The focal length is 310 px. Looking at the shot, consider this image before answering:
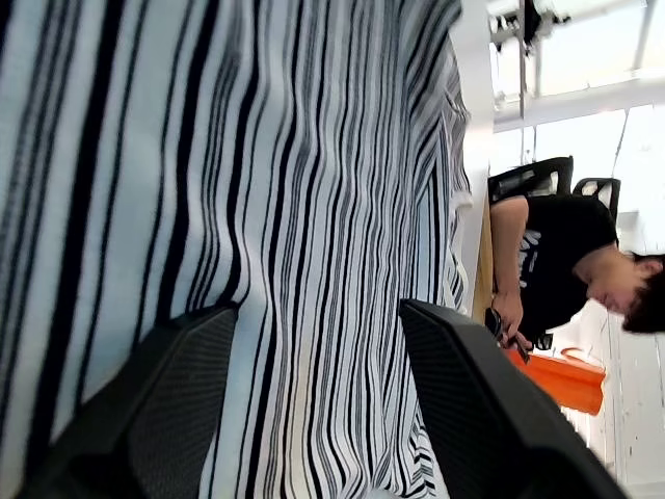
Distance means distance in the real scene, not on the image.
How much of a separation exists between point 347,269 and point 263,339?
6.7 cm

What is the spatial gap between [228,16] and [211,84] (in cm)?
2.3

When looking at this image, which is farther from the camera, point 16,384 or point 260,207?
point 260,207

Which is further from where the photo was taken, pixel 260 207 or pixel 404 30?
pixel 404 30

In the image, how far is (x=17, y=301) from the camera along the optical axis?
0.065 m

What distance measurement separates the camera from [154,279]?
0.284 ft

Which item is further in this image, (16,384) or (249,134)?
(249,134)

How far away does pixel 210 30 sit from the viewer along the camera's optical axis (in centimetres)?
9.3

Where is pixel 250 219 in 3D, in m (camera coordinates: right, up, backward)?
(-0.028, 0.019, -0.111)

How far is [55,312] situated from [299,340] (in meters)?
0.085

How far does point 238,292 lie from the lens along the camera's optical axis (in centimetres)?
10.3

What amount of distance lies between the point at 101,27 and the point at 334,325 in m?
0.135

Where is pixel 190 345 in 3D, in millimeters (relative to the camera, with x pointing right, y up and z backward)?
(-32, -17, -73)

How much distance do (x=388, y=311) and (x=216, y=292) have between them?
137 mm

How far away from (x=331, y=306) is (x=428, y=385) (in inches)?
3.17

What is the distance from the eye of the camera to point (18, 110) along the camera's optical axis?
6.3 centimetres

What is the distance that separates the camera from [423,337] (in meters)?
0.086

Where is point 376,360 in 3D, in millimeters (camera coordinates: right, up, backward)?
(31, -57, -206)

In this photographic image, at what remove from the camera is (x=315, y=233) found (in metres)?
0.141

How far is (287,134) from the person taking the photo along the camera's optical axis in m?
0.121

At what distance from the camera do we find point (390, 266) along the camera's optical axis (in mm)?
210

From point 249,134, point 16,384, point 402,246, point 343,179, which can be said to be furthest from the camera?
point 402,246

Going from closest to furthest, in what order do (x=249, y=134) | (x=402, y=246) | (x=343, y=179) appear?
(x=249, y=134), (x=343, y=179), (x=402, y=246)
